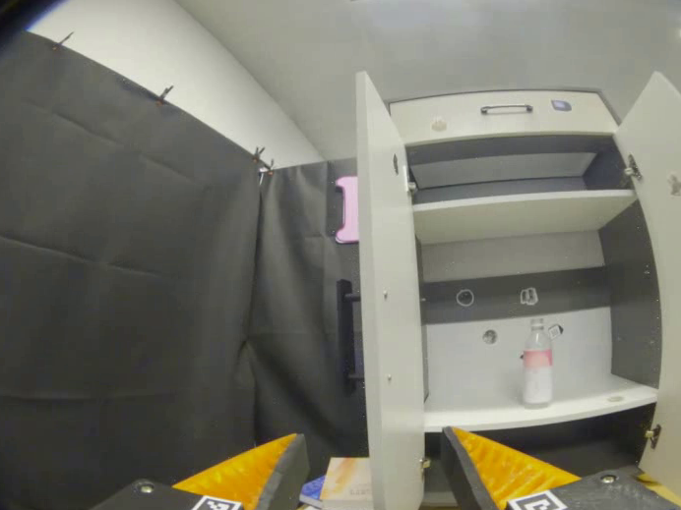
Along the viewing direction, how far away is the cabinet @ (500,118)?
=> ~22.1 inches
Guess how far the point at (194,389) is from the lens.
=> ~33.7 inches
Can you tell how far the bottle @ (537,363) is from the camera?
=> ~19.6 inches
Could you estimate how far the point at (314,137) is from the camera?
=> ~109.8 inches
